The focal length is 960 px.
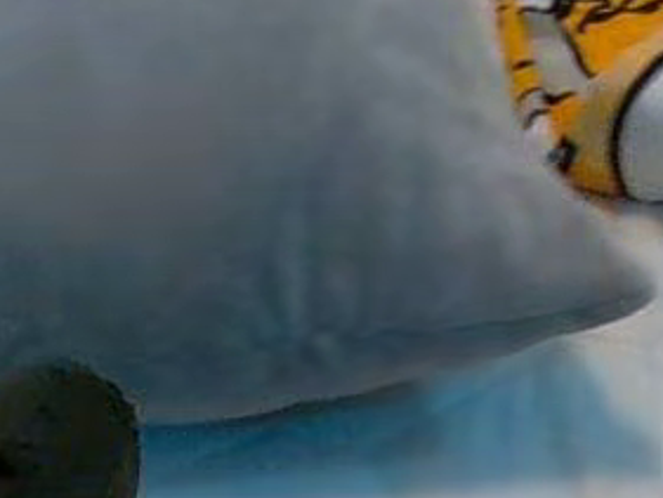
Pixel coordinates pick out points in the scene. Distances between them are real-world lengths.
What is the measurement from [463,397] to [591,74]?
231 mm

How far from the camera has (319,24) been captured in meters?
0.27

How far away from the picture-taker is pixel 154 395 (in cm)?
26.7

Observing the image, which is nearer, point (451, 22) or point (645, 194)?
point (451, 22)

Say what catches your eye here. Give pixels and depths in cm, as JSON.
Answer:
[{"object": "pillow", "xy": [185, 93], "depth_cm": 25.6}]

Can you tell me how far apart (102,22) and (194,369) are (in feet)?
0.32

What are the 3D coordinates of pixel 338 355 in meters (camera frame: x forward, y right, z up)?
(0.262, 0.002, -0.029)

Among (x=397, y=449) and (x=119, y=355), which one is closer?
(x=119, y=355)

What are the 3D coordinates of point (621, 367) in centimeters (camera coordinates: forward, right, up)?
(33.6, 10.3, -4.2)

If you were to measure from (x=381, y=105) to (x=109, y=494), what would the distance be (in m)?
0.18

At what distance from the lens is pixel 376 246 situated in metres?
0.25

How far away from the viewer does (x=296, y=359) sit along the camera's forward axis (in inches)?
10.27

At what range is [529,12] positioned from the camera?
0.56m

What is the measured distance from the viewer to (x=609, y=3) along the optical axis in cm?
56.2

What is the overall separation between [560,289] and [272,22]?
0.10m

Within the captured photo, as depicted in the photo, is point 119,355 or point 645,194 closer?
point 119,355

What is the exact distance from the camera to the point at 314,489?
307mm

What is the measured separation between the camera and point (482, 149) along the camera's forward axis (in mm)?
270
